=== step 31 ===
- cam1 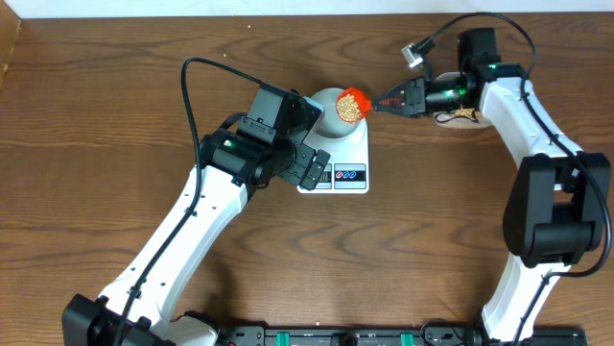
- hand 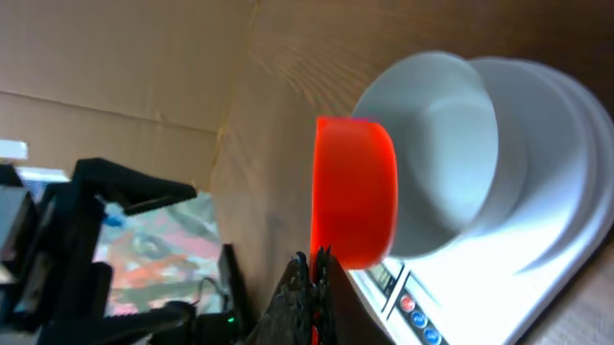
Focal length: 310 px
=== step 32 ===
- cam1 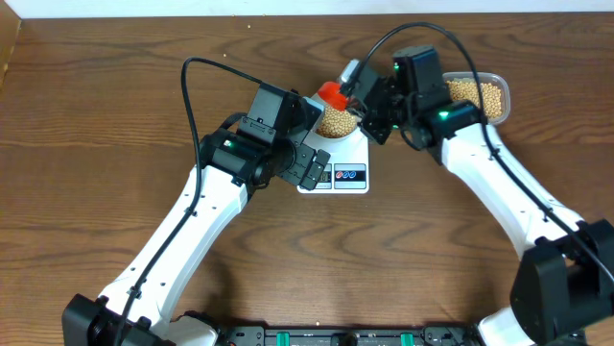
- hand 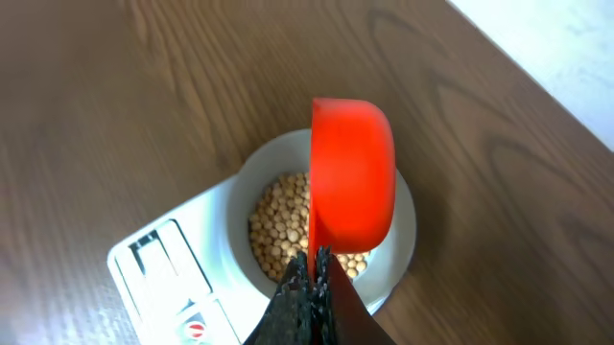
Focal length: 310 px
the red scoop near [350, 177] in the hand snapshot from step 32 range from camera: 9.9 cm
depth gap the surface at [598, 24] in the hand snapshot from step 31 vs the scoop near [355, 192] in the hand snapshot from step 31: 7.0 cm
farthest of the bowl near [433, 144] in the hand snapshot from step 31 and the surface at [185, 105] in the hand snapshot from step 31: the surface at [185, 105] in the hand snapshot from step 31
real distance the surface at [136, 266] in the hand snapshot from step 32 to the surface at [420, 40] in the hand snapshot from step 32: 37.4 cm
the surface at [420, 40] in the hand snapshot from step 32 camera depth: 36.6 cm
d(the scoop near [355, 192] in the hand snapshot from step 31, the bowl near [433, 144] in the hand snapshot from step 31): 12.9 cm
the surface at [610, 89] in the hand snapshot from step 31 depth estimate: 16.7 cm
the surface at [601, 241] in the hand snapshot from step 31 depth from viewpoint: 16.1 cm
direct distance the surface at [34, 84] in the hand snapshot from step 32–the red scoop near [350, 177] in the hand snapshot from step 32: 37.2 cm
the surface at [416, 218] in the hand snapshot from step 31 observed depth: 20.6 cm
